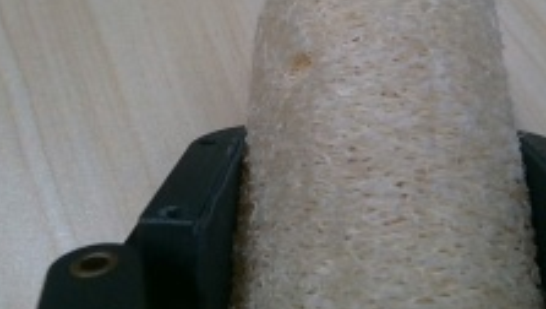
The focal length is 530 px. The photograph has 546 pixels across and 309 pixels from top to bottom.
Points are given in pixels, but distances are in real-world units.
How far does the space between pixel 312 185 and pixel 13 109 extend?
3.86 inches

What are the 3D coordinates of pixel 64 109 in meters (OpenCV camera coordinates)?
(-0.052, -0.012, 0.140)

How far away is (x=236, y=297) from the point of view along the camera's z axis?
0.264 ft

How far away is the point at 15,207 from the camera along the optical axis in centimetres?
13.1

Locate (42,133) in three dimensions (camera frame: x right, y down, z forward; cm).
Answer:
(-5.7, -0.5, 13.8)

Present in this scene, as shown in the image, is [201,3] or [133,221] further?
[201,3]

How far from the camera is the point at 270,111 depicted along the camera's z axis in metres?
0.087

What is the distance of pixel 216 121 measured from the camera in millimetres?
136

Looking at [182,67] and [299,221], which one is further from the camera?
[182,67]

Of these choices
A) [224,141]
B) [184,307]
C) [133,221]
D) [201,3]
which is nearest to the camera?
[184,307]

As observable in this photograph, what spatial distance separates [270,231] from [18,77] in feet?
0.323

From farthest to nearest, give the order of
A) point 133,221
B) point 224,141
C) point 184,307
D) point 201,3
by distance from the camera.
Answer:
point 201,3, point 133,221, point 224,141, point 184,307

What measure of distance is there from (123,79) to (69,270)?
0.085 metres

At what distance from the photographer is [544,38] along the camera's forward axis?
0.456 feet

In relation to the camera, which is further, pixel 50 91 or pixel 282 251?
pixel 50 91

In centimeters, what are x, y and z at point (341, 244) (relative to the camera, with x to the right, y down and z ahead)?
(0.9, 1.2, 7.0)

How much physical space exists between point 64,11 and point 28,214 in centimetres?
5.8

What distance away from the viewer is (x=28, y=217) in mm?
130

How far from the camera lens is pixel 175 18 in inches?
5.86

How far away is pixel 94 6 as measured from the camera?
0.152 metres

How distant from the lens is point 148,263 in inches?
2.74

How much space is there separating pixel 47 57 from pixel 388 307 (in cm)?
11.8
